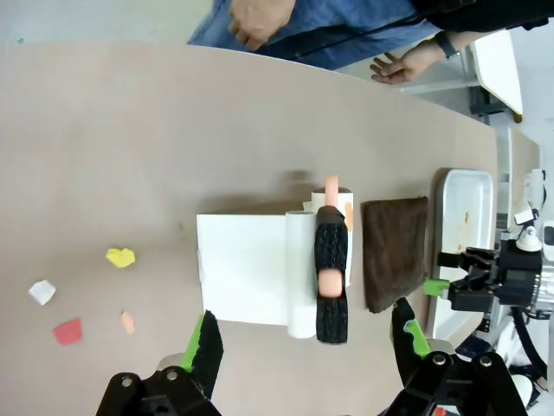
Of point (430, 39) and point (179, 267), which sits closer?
point (179, 267)

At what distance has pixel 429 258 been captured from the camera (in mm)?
538

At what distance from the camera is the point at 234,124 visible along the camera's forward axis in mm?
301

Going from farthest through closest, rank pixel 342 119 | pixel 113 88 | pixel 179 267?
pixel 342 119 > pixel 179 267 > pixel 113 88

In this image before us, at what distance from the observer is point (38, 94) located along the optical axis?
194mm

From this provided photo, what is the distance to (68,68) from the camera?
20.6cm

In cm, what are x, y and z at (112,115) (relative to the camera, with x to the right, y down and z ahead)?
(-14.0, -8.3, 23.5)

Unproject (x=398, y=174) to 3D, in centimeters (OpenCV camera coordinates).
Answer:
(18.7, -5.9, 45.9)

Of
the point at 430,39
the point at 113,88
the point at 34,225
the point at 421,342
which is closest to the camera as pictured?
the point at 421,342

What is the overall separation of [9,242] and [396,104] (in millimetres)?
521

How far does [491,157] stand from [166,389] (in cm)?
91.3

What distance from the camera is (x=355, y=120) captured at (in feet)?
1.303

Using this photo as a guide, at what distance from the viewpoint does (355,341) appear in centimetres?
43.7

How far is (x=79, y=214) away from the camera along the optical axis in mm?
226

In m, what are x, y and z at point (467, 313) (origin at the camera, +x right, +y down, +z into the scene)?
(0.479, 0.254, 0.665)

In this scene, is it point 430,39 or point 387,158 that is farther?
point 430,39

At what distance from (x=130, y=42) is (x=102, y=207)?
0.489ft

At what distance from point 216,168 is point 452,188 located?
0.496 metres

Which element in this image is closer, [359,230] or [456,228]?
[359,230]

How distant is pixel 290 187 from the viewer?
13.59 inches

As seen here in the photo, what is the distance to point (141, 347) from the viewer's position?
0.263 m

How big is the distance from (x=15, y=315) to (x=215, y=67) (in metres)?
0.300

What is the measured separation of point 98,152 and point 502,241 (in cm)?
49.1
